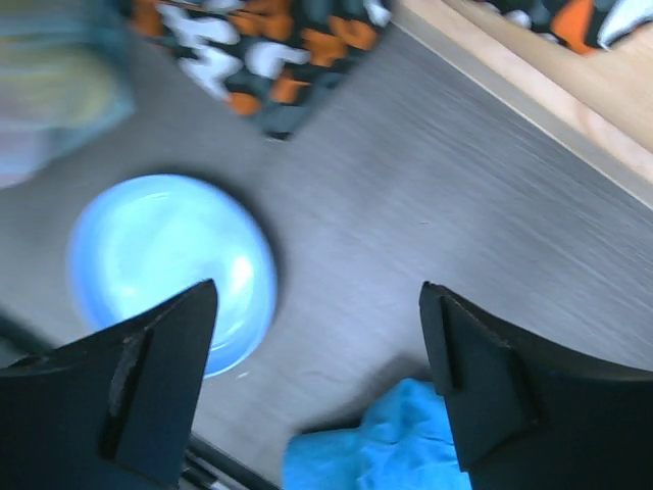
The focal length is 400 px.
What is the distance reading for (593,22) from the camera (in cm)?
28.7

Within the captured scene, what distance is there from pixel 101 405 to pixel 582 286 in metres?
0.39

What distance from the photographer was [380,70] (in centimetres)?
33.1

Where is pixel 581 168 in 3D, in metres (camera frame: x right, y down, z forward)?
(0.210, -0.063, 0.329)

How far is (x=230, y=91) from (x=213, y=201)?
0.10m

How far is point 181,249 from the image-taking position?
384mm

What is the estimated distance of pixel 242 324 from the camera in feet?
1.27

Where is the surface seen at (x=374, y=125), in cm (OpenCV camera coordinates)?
(4.0, -10.2, 34.1)

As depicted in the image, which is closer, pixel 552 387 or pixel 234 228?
pixel 552 387

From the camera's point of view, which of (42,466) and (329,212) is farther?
(329,212)

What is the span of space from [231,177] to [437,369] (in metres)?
0.28

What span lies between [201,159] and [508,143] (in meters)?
0.27

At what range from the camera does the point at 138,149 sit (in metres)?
0.37

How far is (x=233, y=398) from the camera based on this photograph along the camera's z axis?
42.3 centimetres

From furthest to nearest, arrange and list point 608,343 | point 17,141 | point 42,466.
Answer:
point 608,343 > point 17,141 > point 42,466

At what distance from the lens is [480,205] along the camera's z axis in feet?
1.14

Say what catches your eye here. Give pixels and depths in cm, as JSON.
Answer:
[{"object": "bag", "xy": [51, 92], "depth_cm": 29.9}]

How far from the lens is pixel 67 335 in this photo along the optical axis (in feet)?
1.41
